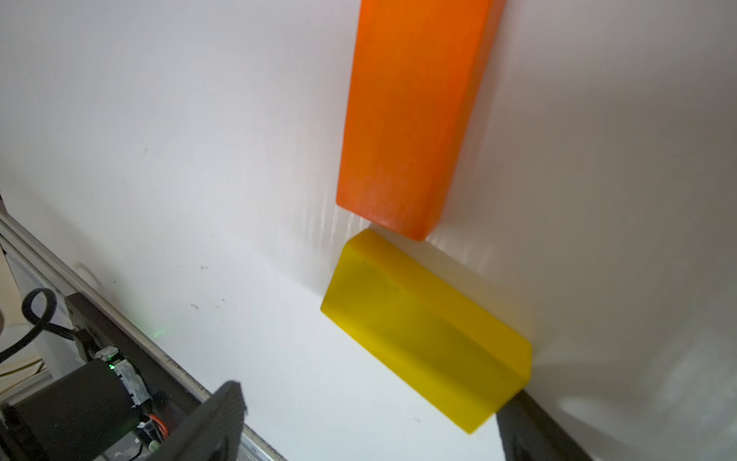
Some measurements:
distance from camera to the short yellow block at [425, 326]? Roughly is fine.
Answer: around 3 in
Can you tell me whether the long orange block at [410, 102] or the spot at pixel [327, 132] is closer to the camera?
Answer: the long orange block at [410, 102]
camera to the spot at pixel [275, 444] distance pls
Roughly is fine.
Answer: around 7 in
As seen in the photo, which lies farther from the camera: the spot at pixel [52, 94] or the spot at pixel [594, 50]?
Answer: the spot at pixel [52, 94]
